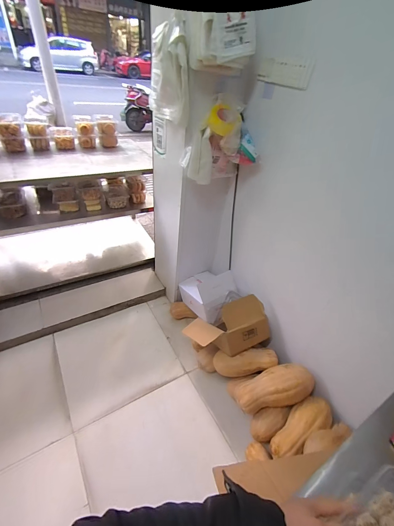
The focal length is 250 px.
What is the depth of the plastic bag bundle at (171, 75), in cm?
96.9
